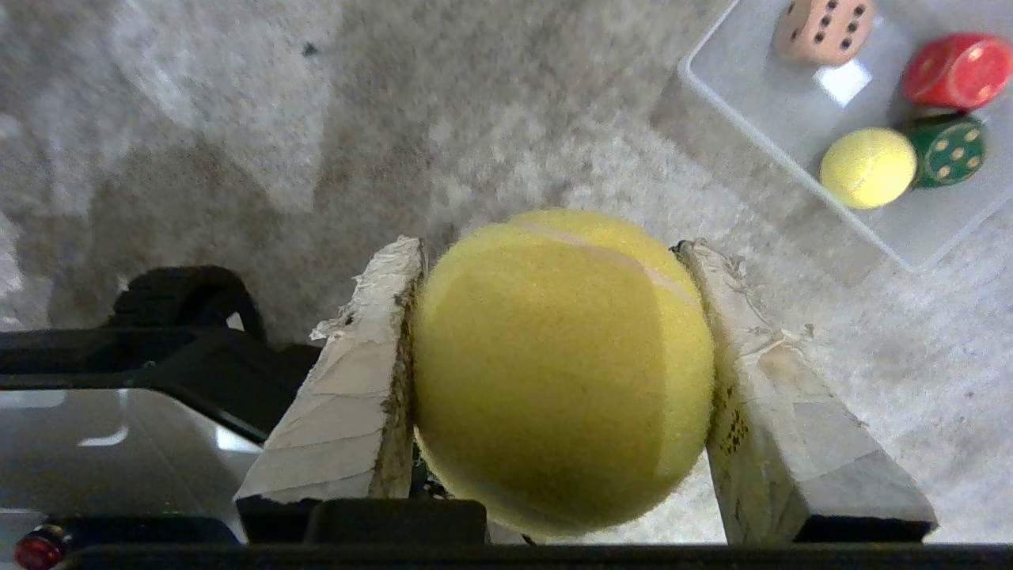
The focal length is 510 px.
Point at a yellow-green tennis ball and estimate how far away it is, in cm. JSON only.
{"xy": [870, 161], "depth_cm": 39.3}
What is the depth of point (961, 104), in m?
0.382
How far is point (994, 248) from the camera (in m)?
0.467
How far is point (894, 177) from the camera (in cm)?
39.4
